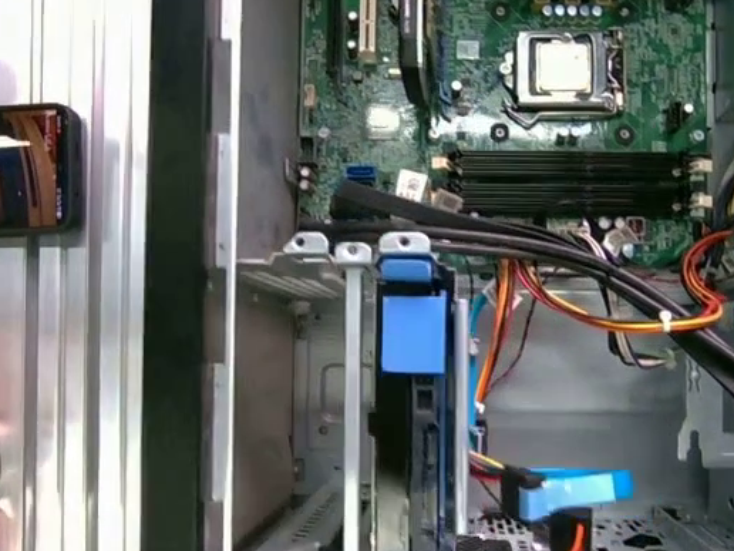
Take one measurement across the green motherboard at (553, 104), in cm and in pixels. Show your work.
True size ~ 24.4 cm
Endpoints: (300, 104), (707, 104)
Size in pixels = 707 - 300 = 407 px
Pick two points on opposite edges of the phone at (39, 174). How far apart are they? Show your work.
True size ~ 7.9 cm
Endpoints: (39, 104), (39, 234)
Size in pixels = 234 - 104 = 130 px
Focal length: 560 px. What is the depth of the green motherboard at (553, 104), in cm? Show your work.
Depth = focal length * true size / size in pixels = 560 * 24.4 / 407 = 33.6 cm
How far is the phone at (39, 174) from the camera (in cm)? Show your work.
Depth = focal length * true size / size in pixels = 560 * 7.9 / 130 = 34.0 cm
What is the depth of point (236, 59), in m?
0.186
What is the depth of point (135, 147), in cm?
35.5
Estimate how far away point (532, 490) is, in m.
0.150
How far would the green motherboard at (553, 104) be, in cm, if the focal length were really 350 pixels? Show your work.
Depth = focal length * true size / size in pixels = 350 * 24.4 / 407 = 21.0 cm
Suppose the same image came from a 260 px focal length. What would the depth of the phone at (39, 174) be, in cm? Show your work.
Depth = focal length * true size / size in pixels = 260 * 7.9 / 130 = 15.8 cm
